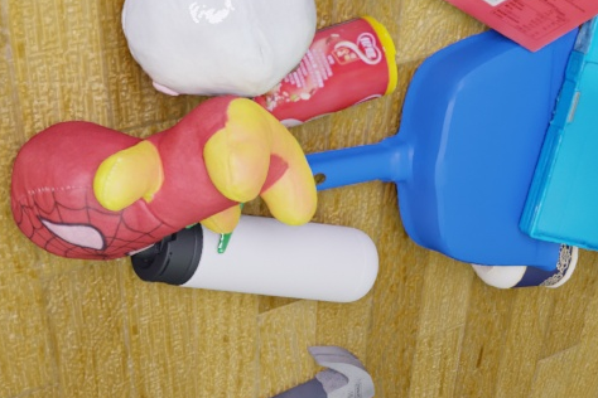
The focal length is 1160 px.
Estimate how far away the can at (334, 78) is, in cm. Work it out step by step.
Edge pixels: (254, 100), (395, 51)
Real size across the line of sight ~ 11.6 cm
Size in pixels = sqrt((395 - 254)**2 + (100 - 51)**2) = 149 px
Depth = focal length * real size / size in pixels = 1160 * 11.6 / 149 = 90.3 cm
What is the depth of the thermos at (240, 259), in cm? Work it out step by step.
Edge pixels: (132, 256), (375, 282)
Real size across the line of sight ~ 20.7 cm
Size in pixels = sqrt((375 - 132)**2 + (282 - 256)**2) = 244 px
Depth = focal length * real size / size in pixels = 1160 * 20.7 / 244 = 98.4 cm
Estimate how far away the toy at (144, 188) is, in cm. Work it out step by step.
Edge pixels: (11, 206), (306, 156)
Real size across the line of sight ~ 21.2 cm
Size in pixels = sqrt((306 - 11)**2 + (206 - 156)**2) = 299 px
Depth = focal length * real size / size in pixels = 1160 * 21.2 / 299 = 82.2 cm
